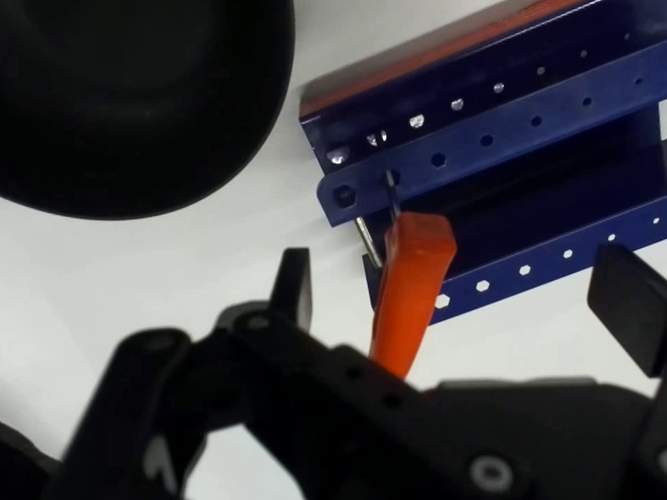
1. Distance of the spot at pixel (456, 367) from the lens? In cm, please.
40.7
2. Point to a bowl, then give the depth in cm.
(110, 139), 29.1 cm
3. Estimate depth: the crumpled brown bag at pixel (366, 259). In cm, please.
Crumpled brown bag not found.
